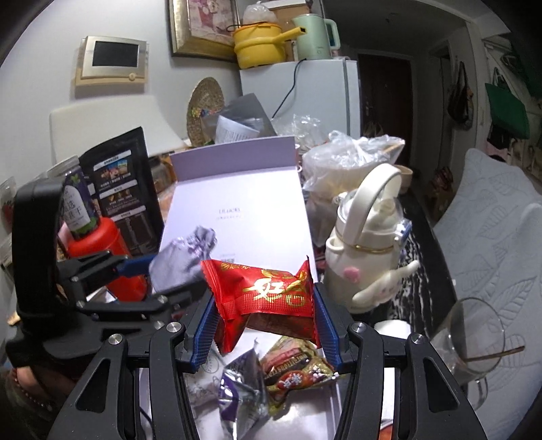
what is distance of the spot at pixel (333, 90) to the camera
I need it in m.
Answer: approx. 0.66 m
What distance separates the spot at pixel (358, 114) from the camera? I need it in m.
Answer: approx. 0.69 m
Let me know whether the spot at pixel (217, 297) is farther from the camera than 0.07 m.
Answer: yes
Taking the spot at pixel (243, 105) as the reference, how far behind it is the spot at pixel (164, 90) in depth? I need it in m.
Answer: approx. 0.09 m
How distant is the spot at pixel (358, 114) from the spot at pixel (156, 243)? I need it in m.
Answer: approx. 0.83 m
Estimate the distance from the camera to the spot at pixel (208, 192). I need it in m.
Answer: approx. 0.33 m
